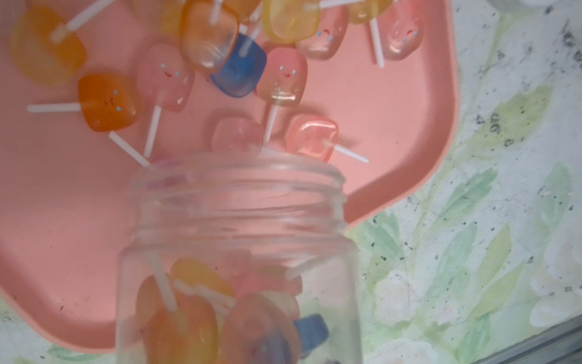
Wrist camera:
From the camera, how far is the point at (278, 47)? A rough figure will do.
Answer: 14 centimetres
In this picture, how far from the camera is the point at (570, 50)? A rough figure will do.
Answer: 20 centimetres
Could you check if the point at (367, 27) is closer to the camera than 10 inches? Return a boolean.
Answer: true
